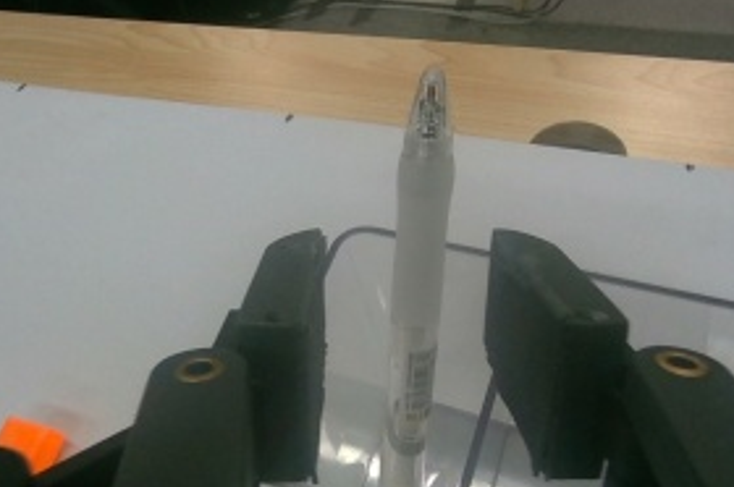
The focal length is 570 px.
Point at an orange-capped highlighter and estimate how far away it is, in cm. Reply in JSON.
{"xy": [24, 435], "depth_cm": 21.6}
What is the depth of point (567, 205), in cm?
25.5
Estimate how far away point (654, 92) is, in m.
0.310
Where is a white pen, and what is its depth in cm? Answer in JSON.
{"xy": [425, 166], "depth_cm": 11.0}
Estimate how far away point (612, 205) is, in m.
0.251
